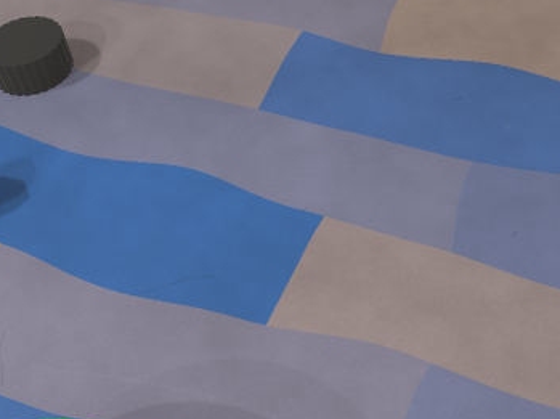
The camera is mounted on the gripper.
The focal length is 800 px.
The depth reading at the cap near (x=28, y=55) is 0.34 meters.
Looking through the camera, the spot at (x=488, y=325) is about 0.25 meters away.
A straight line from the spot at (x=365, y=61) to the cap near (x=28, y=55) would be 0.14 meters long.
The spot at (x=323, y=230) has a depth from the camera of 0.28 meters.
